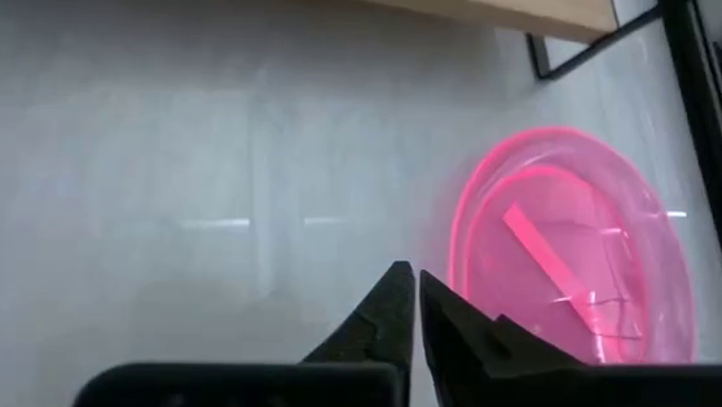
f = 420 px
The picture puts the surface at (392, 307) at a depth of 3 inches.
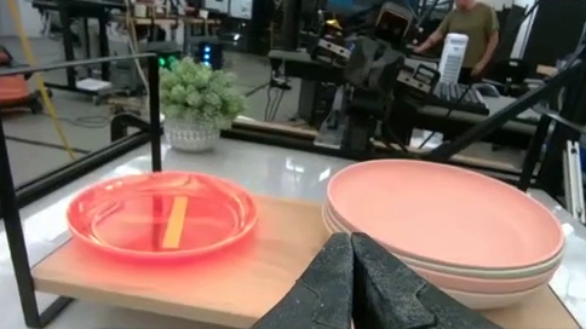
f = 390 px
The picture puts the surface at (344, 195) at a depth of 15 inches.
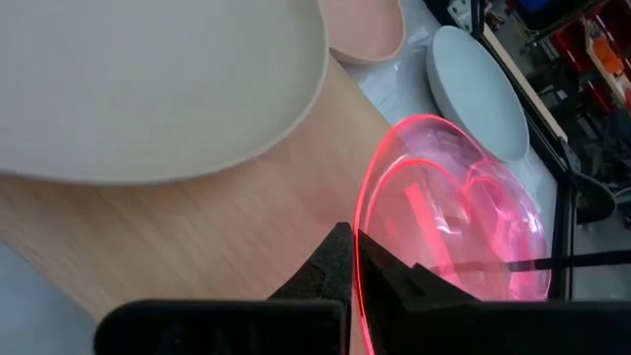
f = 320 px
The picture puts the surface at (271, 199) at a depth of 6 inches.
